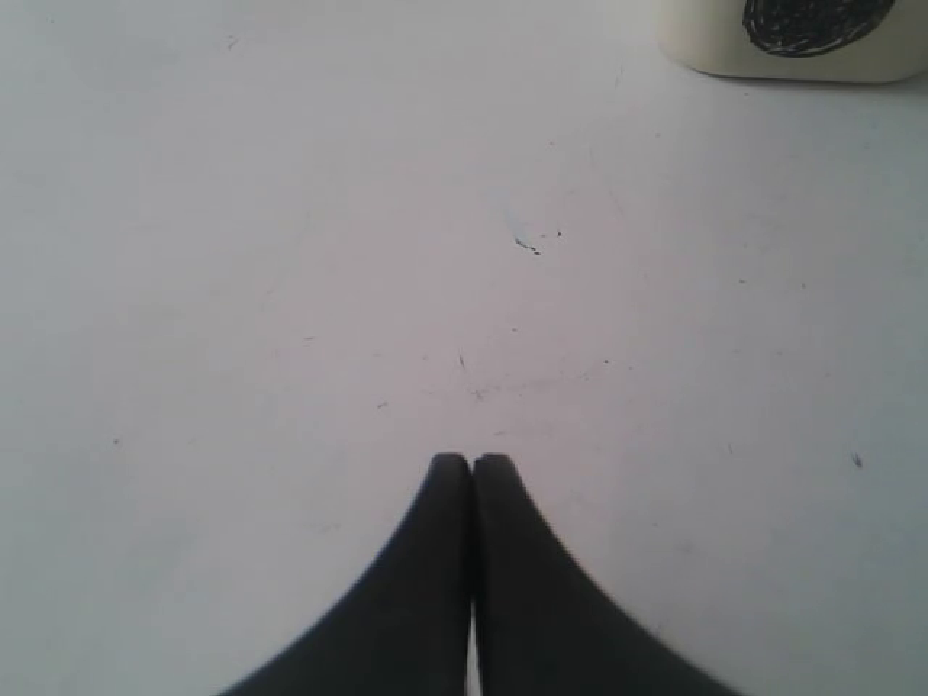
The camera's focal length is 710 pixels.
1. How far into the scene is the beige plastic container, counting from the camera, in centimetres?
~35.9cm
